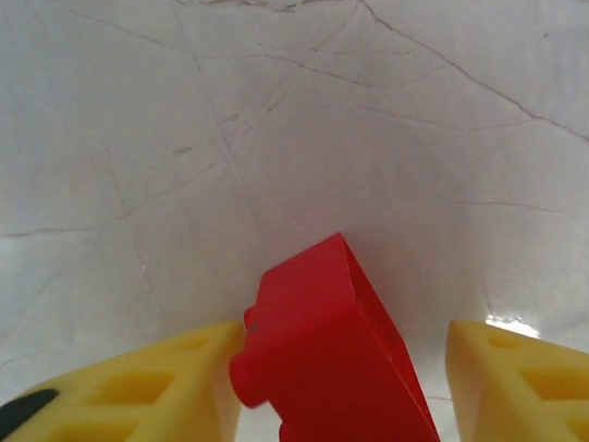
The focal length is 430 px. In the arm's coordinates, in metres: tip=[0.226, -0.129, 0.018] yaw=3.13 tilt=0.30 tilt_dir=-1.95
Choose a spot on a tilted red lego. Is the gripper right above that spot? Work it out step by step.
Tilted red lego: pixel (328, 356)
Spot straight below the gripper: (345, 343)
Gap right in the image ≈ -0.006 m
Gap up in the image ≈ 0.014 m (measured parallel to the ground, though from here the point appears below the landing spot)
Image right, in the arm's axes = (cos(yaw), sin(yaw)) = (cos(3.13), sin(3.13)) = (-1.000, 0.012)
Image up, in the arm's axes = (-sin(yaw), cos(yaw)) = (-0.012, -1.000)
Move = gap right · image right + gap up · image up = -0.006 · (-1.000, 0.012) + 0.014 · (-0.012, -1.000) = (0.006, -0.014) m
Goal = tip + move = (0.226, -0.129) + (0.006, -0.014) = (0.232, -0.143) m
Distance to move = √(0.006² + (-0.014)²) = 0.015 m
Lined up (within 0.02 m)? 0.015 < 0.02, so yes
